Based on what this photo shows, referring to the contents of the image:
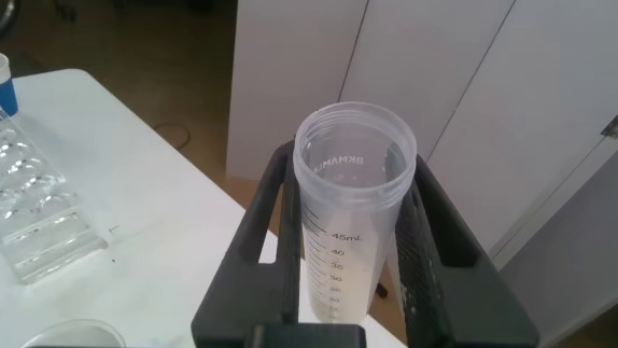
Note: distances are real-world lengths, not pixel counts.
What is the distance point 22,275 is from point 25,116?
0.320m

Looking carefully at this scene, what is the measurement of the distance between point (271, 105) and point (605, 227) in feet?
3.515

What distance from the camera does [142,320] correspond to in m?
0.373

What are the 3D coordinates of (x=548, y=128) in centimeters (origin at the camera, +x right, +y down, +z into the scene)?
(49.9, -9.4, 71.0)

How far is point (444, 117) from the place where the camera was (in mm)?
1063

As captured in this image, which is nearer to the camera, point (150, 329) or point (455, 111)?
point (150, 329)

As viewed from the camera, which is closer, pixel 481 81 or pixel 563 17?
pixel 563 17

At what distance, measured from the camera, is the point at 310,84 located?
50.16 inches

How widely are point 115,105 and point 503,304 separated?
705 millimetres

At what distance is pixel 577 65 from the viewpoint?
2.167 feet

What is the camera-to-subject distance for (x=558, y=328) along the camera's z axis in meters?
0.942

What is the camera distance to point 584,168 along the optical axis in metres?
0.654

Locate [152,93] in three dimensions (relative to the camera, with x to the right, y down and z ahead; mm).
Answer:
(-900, -465, 2020)

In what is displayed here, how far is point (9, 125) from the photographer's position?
0.448 meters

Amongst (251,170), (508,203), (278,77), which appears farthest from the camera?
(251,170)

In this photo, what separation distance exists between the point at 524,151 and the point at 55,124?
0.916m

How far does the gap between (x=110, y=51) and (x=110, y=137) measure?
208.6cm

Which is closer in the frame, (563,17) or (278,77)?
(563,17)

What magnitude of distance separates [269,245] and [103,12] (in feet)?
9.762

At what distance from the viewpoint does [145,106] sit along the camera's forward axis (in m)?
1.922

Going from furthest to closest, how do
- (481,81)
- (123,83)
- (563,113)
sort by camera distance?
1. (123,83)
2. (481,81)
3. (563,113)

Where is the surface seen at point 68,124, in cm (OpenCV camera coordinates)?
(-39.4, -8.1, 57.5)

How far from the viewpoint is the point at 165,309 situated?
15.18 inches
